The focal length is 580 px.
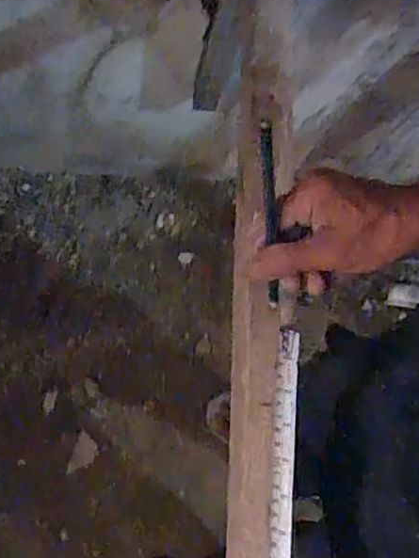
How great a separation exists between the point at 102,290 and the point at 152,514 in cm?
45.9

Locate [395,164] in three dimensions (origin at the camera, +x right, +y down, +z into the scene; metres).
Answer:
(0.351, -0.224, 1.180)

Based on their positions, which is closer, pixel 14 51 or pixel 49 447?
pixel 14 51

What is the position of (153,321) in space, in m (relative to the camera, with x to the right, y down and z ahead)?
(-0.126, 0.089, 1.246)

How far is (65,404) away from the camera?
3.885ft

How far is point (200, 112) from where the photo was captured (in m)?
0.959

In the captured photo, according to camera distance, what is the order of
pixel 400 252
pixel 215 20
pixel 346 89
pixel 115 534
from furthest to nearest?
1. pixel 115 534
2. pixel 346 89
3. pixel 215 20
4. pixel 400 252

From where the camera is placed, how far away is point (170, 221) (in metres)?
1.270

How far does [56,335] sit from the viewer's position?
121.1cm

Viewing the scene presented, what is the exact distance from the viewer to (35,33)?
31.49 inches

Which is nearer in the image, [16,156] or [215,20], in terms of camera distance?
[215,20]

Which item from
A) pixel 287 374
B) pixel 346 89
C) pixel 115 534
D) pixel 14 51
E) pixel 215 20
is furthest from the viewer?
pixel 115 534

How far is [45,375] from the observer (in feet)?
3.892

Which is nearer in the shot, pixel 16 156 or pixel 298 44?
pixel 298 44

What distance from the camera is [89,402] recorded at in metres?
1.198

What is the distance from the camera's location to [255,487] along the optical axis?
452 millimetres

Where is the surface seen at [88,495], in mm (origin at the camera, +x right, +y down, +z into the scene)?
(-246, 430, 1158)

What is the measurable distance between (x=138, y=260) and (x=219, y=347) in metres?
0.253

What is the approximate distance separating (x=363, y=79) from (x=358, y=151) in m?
0.237

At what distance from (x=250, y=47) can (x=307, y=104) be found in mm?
191

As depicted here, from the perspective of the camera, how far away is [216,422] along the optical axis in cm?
113.5

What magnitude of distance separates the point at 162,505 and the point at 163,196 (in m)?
0.638

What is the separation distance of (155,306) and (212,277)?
13.5 cm
